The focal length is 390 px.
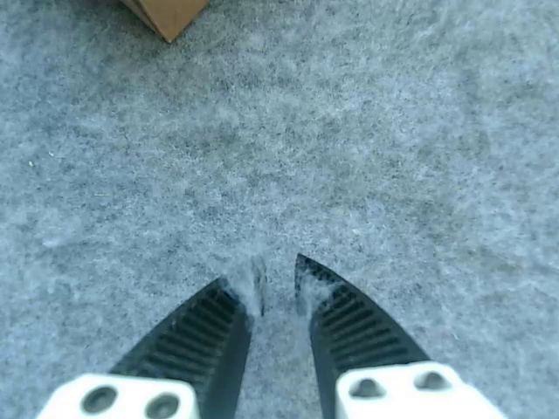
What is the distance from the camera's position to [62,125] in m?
0.15

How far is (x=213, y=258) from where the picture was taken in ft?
0.45

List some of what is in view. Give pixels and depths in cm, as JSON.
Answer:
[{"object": "box", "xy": [167, 13], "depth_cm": 13.3}]

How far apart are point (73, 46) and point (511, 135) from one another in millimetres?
159

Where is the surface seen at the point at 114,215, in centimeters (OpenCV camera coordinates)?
(-5.9, 0.3, 14.1)

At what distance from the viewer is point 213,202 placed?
0.14 m

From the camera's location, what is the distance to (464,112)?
0.436ft

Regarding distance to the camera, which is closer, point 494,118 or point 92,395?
point 92,395

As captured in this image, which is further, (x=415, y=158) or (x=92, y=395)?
(x=415, y=158)

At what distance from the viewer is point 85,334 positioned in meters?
0.14

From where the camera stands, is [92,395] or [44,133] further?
[44,133]

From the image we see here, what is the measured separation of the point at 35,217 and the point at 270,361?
0.324 feet

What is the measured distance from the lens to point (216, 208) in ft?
0.45

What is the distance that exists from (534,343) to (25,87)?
0.20m

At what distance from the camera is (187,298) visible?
136 mm

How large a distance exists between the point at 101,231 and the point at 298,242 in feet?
0.23

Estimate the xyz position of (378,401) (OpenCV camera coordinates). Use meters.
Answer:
(0.019, 0.037, 0.075)

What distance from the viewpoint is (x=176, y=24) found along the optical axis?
0.460 feet
